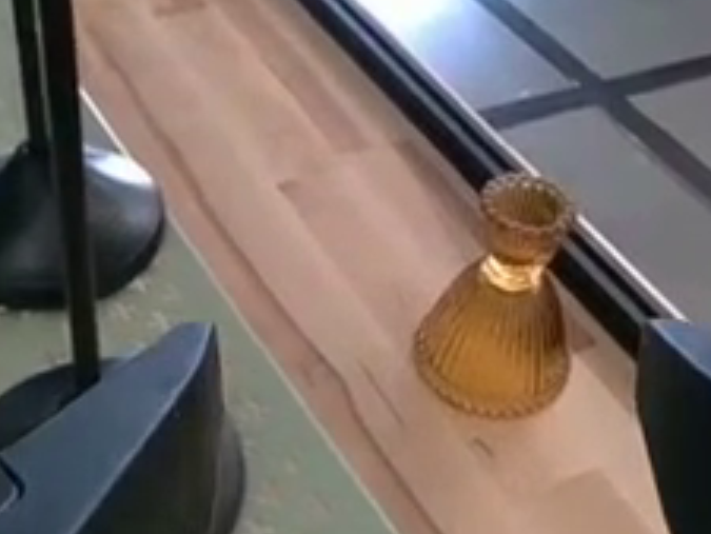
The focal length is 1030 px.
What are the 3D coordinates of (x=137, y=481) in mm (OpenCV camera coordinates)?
(-16, 15, 74)

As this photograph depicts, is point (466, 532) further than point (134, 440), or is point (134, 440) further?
point (466, 532)

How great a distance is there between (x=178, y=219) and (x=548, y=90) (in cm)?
187.3

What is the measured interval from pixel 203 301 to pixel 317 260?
8.77 inches

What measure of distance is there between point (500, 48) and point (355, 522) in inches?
88.53

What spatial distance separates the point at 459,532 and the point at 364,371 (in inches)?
3.42

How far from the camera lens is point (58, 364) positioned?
26.8 centimetres

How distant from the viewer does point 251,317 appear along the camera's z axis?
479 mm

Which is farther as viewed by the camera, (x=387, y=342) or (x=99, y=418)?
(x=387, y=342)

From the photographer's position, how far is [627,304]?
0.484 meters

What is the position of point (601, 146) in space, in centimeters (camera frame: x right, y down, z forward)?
(51.3, -25.2, 213.7)

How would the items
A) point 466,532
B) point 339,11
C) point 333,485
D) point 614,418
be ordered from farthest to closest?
point 339,11 → point 614,418 → point 466,532 → point 333,485

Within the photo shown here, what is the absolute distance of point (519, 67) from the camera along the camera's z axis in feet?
7.675

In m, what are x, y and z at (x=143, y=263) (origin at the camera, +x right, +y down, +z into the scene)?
(-0.060, -0.001, 0.295)

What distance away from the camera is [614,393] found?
1.521 ft

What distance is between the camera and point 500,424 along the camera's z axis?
1.467 feet

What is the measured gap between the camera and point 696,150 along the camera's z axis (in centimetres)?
216.6

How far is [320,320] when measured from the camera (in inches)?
18.96

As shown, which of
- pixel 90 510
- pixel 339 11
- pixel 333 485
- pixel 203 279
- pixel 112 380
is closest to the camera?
pixel 90 510

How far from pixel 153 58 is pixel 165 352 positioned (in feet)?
1.842

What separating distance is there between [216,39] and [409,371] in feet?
0.958

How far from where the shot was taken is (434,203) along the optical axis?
548mm

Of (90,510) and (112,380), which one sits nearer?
(90,510)
